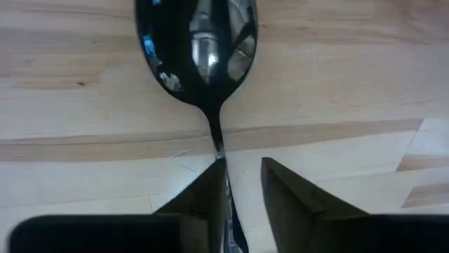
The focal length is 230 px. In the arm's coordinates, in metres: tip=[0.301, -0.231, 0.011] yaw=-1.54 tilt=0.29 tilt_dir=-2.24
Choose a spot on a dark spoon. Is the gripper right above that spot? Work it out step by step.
Dark spoon: at (198, 56)
Spot straight below the gripper: (234, 141)
Error right in the picture: about -0.018 m
Error up in the picture: about 0.052 m
Picture right, in the arm's axes = (cos(yaw), sin(yaw)) = (cos(-1.54), sin(-1.54)) = (0.031, -1.000)
Picture up, in the arm's axes = (-sin(yaw), cos(yaw)) = (1.000, 0.031)
Move = error right * picture right + error up * picture up = -0.018 * (0.031, -1.000) + 0.052 * (1.000, 0.031) = (0.051, 0.020) m
Goal = tip + move = (0.301, -0.231) + (0.051, 0.020) = (0.352, -0.211) m
Distance to move = sqrt(0.051^2 + 0.020^2) = 0.055 m
Lined up (within 0.02 m)? 0.055 >= 0.02, so no
